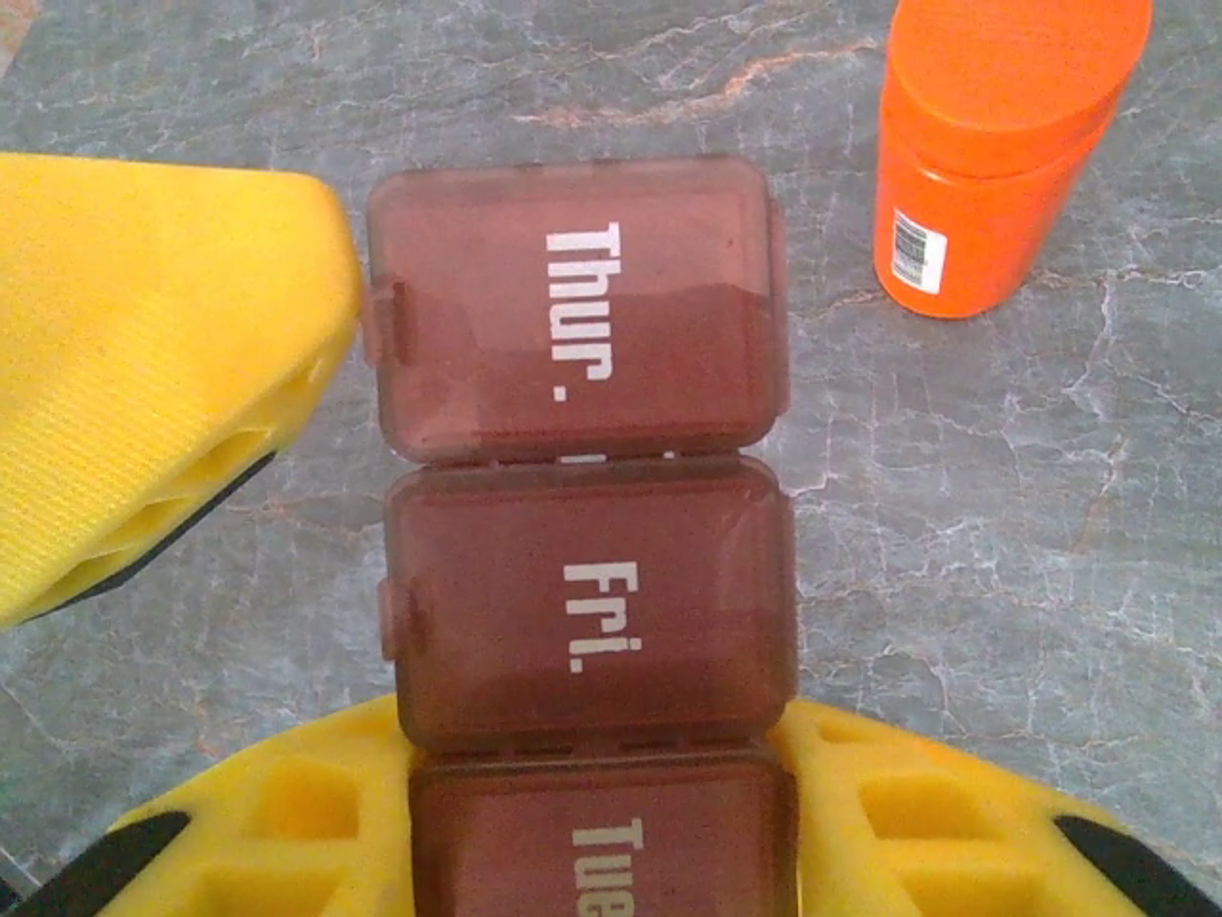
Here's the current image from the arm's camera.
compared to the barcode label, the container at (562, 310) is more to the left in this shot.
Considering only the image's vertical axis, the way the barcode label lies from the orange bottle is down.
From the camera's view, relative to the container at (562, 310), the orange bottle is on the right.
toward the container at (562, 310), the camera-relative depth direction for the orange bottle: closer
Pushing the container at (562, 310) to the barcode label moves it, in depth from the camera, farther
